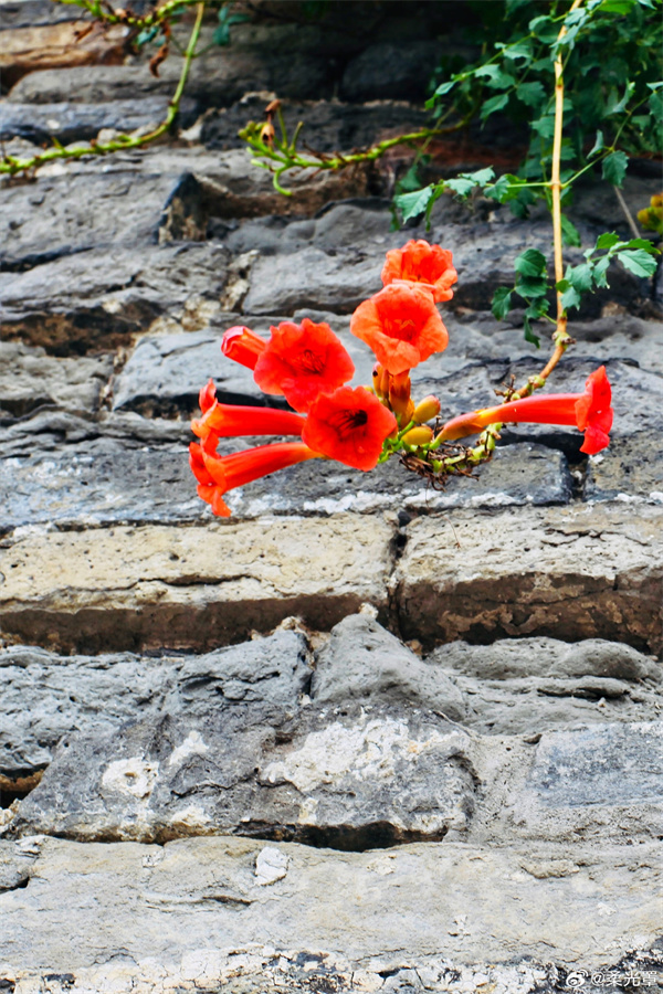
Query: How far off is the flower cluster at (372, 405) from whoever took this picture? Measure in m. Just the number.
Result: 0.531
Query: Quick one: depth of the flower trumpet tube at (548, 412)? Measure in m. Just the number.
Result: 0.603
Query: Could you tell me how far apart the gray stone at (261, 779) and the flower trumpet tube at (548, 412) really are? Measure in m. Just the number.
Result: 0.207
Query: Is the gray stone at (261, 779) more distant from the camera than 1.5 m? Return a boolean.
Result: False
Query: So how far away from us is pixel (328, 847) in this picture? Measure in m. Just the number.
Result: 0.571
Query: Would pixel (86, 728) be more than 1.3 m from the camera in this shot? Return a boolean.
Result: False
